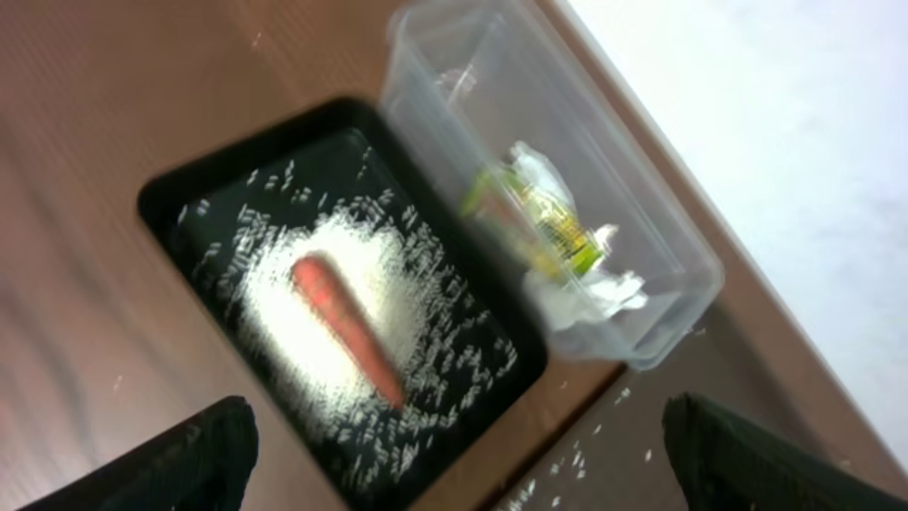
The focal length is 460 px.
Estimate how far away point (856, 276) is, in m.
0.474
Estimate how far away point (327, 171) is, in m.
0.380
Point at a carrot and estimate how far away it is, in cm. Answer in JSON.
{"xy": [322, 290], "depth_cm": 32.6}
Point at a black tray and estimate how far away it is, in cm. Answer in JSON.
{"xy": [338, 142], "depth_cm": 39.1}
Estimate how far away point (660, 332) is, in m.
0.357
